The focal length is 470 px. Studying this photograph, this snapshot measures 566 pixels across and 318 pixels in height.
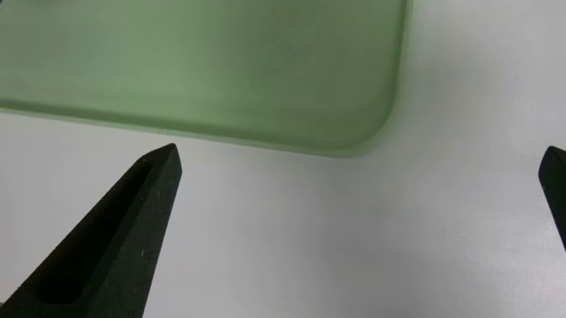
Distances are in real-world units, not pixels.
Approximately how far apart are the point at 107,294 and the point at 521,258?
0.693 ft

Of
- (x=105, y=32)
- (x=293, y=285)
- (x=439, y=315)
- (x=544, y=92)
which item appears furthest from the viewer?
(x=105, y=32)

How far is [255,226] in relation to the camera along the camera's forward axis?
0.902ft

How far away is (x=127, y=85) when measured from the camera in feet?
0.962

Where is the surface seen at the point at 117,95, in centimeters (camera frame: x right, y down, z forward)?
(-9.9, -3.8, 29.6)

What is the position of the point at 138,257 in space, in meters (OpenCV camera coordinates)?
(-0.030, 0.021, 0.101)

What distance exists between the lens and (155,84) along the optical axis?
0.287m

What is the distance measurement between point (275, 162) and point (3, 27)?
20.2 centimetres

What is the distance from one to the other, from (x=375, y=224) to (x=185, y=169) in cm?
11.7

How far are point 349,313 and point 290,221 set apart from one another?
0.062 metres

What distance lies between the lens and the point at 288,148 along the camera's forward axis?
263 mm

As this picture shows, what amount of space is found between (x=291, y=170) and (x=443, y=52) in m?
0.101

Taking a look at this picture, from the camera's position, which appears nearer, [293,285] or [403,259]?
[403,259]

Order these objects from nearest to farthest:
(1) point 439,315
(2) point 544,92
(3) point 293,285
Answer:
(2) point 544,92 < (1) point 439,315 < (3) point 293,285

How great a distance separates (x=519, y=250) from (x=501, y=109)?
0.238 feet

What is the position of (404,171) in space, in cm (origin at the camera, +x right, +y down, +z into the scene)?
(6.4, 0.7, 24.5)

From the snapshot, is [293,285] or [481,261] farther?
[293,285]

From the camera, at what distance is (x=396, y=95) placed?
0.244 m

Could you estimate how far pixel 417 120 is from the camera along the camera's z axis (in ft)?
0.793

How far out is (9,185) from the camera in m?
0.330

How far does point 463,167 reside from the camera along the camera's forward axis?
0.773ft

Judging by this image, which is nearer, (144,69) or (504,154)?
(504,154)

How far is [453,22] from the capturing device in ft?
0.768
